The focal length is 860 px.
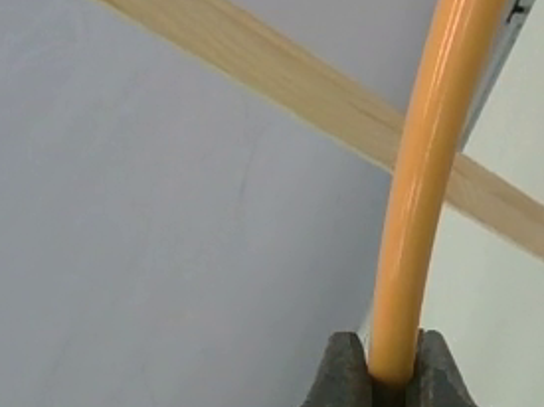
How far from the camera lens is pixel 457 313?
2.320ft

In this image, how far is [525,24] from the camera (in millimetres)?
805

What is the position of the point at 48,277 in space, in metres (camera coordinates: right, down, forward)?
(-0.175, 0.061, 0.716)

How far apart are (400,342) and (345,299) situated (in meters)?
0.750

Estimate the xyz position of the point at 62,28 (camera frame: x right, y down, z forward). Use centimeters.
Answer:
(-15.2, -12.9, 67.4)

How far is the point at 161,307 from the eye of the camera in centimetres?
76.6

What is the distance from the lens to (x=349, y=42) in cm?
78.7

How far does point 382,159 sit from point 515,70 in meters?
0.454

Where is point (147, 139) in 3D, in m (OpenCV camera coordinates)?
(-0.098, -0.051, 0.725)

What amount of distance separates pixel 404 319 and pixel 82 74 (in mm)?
610

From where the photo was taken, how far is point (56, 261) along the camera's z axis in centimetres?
71.4

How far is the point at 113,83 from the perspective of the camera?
0.700 m

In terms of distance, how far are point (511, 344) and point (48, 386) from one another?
383 millimetres

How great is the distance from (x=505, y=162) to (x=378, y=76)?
0.508ft

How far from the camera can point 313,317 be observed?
33.28 inches

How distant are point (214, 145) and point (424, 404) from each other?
0.657m

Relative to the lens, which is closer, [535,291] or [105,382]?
[535,291]

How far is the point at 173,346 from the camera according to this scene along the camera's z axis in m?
0.781

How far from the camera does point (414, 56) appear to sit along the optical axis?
0.823 metres
